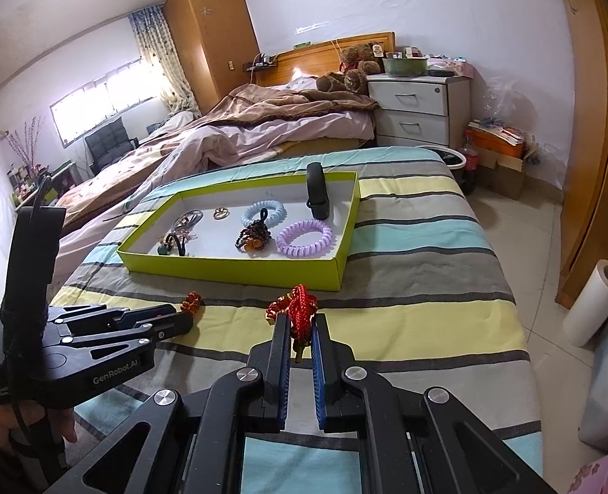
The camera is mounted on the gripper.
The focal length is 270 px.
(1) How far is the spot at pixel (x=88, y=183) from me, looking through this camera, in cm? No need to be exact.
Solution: roughly 142cm
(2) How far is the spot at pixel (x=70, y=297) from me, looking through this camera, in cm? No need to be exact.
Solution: roughly 28cm
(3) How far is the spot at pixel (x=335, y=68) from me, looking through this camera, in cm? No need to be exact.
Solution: roughly 156cm
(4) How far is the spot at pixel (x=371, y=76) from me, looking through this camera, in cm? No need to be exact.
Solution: roughly 105cm
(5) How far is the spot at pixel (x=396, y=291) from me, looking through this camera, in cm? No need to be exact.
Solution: roughly 19cm
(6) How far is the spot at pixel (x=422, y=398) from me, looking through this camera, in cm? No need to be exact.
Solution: roughly 6cm
